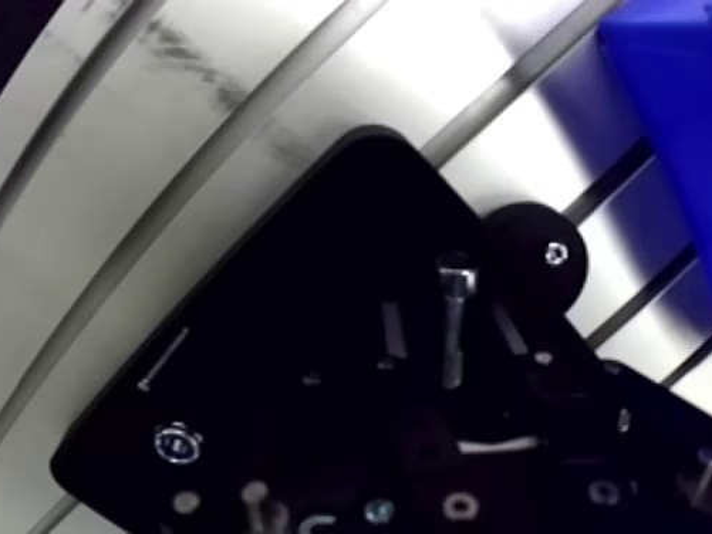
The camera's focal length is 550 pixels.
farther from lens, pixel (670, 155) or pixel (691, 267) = pixel (691, 267)
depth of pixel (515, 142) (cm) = 17
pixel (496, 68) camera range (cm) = 16
